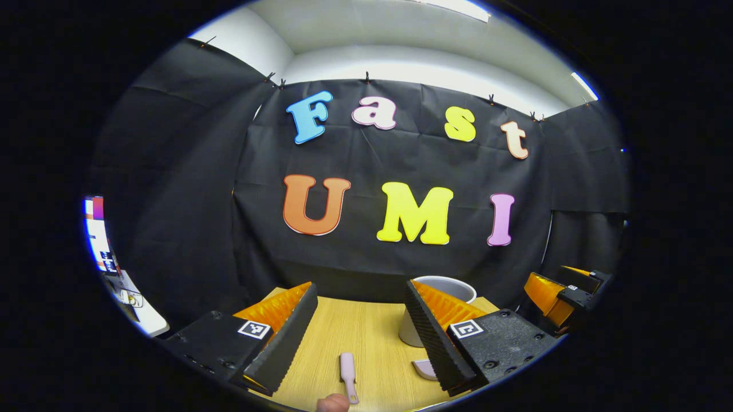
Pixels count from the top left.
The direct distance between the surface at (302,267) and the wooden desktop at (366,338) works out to forty-one centimetres.
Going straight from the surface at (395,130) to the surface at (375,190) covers thirty centimetres.
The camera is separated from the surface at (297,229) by sixty-eight centimetres.
